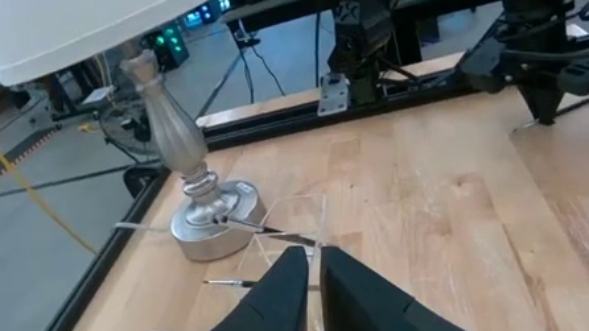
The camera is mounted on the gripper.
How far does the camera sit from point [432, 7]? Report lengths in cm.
102.9 cm
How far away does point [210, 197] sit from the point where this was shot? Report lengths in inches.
21.2 in
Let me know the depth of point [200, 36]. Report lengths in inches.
234.3 in
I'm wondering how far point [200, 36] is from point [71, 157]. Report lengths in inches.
111.3 in
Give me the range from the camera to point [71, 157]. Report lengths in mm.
3831 mm
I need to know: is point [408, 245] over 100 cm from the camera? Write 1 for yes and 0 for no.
0
